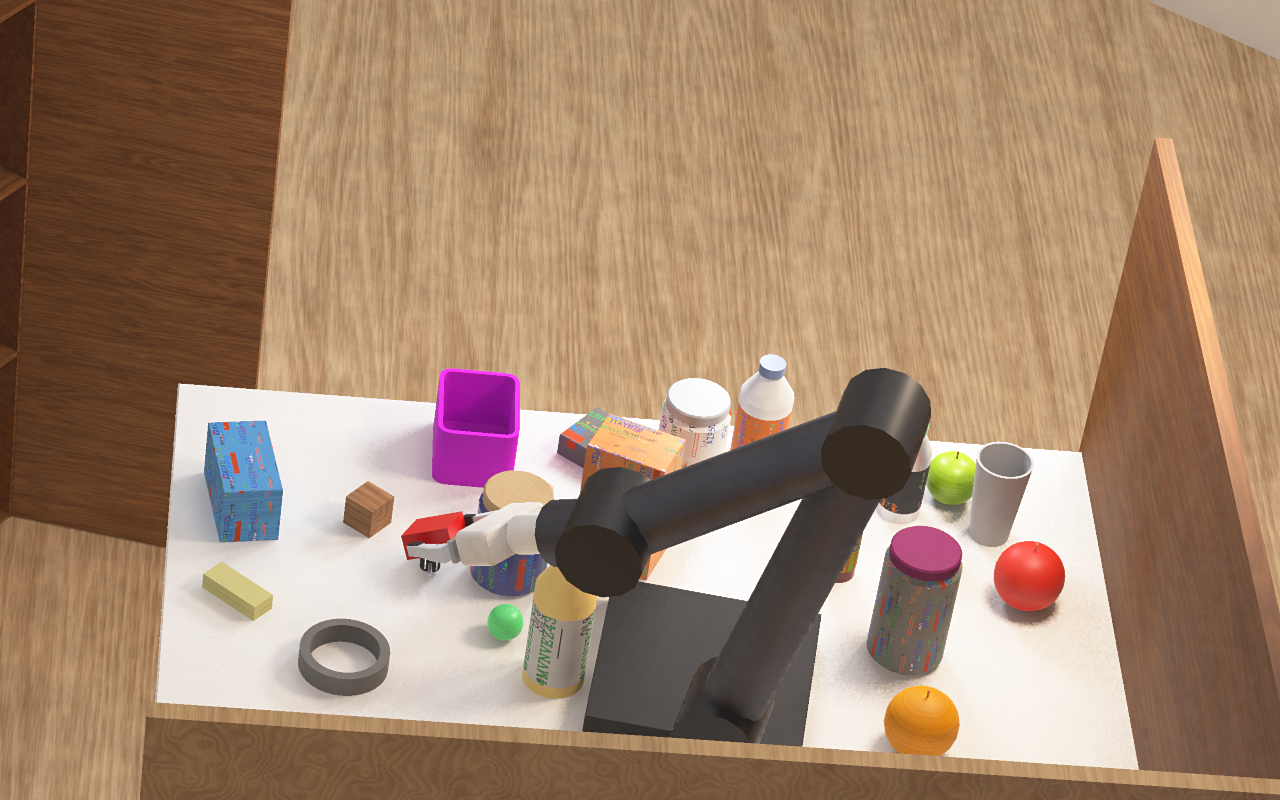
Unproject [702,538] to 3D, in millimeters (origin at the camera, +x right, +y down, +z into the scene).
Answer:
(70, 156, 5007)

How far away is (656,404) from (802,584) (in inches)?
82.14

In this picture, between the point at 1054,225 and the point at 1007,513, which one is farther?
the point at 1054,225

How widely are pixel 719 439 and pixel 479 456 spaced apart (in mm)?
271

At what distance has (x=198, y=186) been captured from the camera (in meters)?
5.664

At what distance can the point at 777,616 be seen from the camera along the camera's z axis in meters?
4.384

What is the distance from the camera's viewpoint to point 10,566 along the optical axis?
5.971 m

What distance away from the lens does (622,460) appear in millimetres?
4853

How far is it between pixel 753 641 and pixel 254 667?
62.2 centimetres

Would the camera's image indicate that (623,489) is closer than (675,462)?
Yes

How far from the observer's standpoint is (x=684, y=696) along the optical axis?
15.556ft

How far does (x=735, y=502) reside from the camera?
4.269 metres

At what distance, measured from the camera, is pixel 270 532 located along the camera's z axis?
490.2 cm

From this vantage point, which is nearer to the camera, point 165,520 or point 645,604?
point 645,604

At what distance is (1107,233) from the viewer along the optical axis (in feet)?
22.661

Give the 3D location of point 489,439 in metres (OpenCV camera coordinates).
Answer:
(-0.169, 0.044, 4.984)

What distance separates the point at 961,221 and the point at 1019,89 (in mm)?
402
